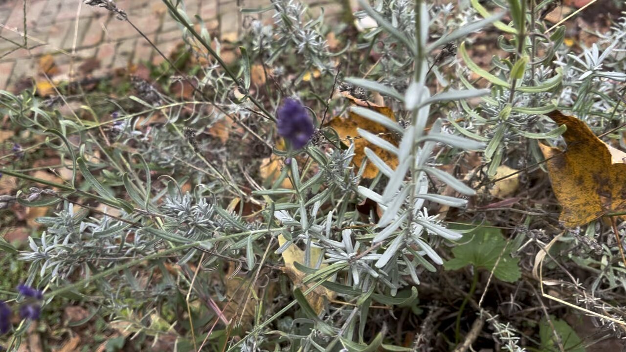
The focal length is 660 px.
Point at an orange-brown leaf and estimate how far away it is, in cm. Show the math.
Pixel: (361, 143)
Opposite edges: (348, 112), (393, 168)
Span in pixels = √((393 - 348)² + (168 - 112)²) = 72 px
Physical span ≈ 5.2 cm
Distance = focal length · physical span / span in pixels = 660 · 5.2 / 72 = 47.7 cm
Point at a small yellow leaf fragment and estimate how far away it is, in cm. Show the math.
Pixel: (299, 275)
Opposite edges: (281, 235), (323, 309)
Span in pixels = √((323 - 281)² + (309 - 235)²) = 85 px
Physical span ≈ 5.7 cm
Distance = focal length · physical span / span in pixels = 660 · 5.7 / 85 = 44.3 cm
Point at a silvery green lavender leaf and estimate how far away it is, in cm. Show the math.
Pixel: (465, 31)
Opposite edges: (426, 48), (505, 12)
Span in pixels = √((505 - 426)² + (48 - 12)²) = 87 px
Physical span ≈ 4.2 cm
Distance = focal length · physical span / span in pixels = 660 · 4.2 / 87 = 31.9 cm
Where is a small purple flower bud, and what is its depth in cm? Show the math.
Pixel: (294, 123)
Opposite edges: (286, 99), (302, 146)
Span in pixels = √((302 - 286)² + (146 - 99)²) = 50 px
Physical span ≈ 2.2 cm
Distance = focal length · physical span / span in pixels = 660 · 2.2 / 50 = 29.0 cm
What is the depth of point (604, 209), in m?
0.408
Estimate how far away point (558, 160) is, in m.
0.427
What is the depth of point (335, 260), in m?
0.398
